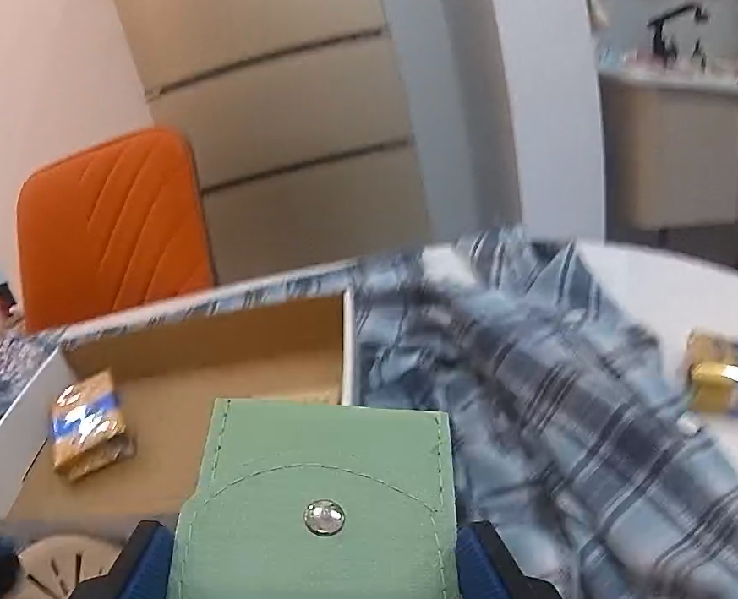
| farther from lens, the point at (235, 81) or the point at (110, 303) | The point at (235, 81). |
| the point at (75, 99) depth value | 139.3 centimetres. |
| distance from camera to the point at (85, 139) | 145.6 centimetres. |
